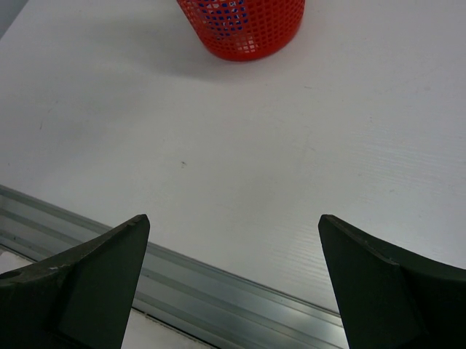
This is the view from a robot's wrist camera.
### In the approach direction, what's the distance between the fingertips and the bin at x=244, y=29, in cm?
32.8 cm

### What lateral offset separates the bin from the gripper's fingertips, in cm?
2.4 cm right

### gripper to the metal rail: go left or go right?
left

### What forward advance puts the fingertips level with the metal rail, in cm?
4.4 cm

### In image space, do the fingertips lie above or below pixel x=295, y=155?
below

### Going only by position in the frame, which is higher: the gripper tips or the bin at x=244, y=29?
the bin at x=244, y=29

